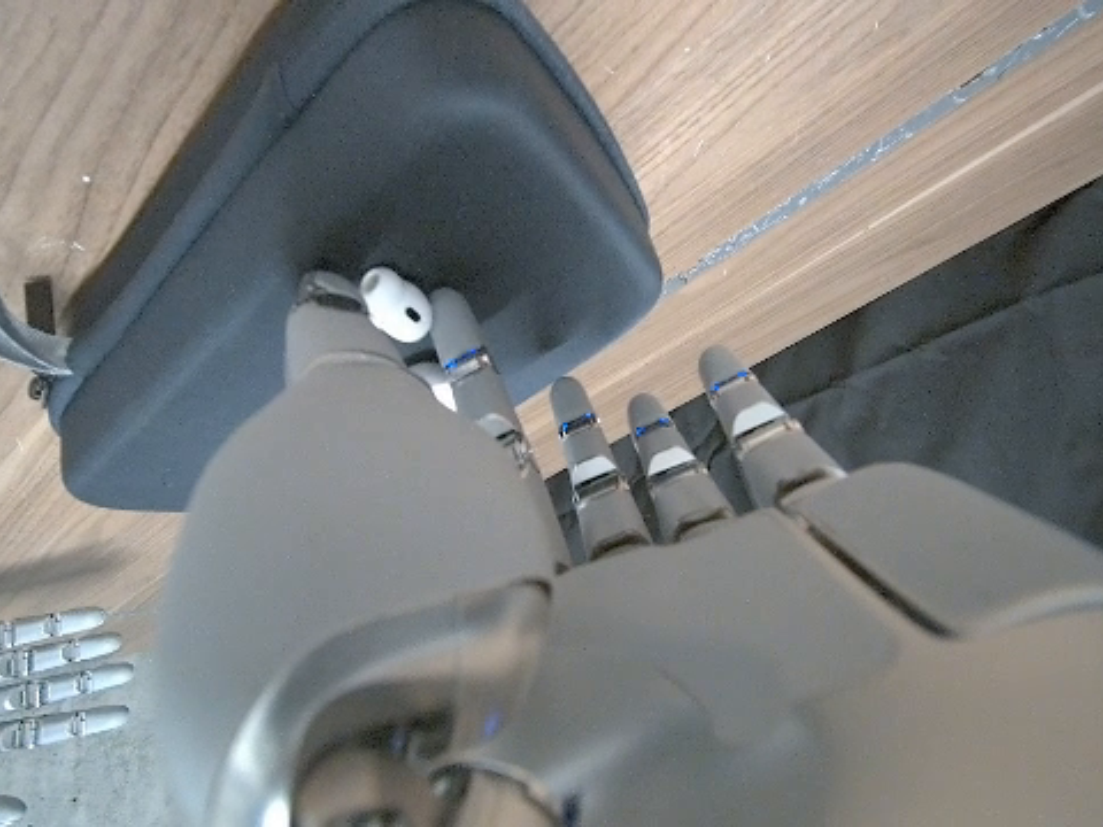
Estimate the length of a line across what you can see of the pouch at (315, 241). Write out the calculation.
Real size ≈ 21.0 cm
Opposite edges: (30, 368), (601, 114)
Apparent size = √((601 − 30)² + (368 − 114)²) = 625 px
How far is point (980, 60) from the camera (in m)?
0.268
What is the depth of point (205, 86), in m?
0.159
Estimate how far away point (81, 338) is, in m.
0.178
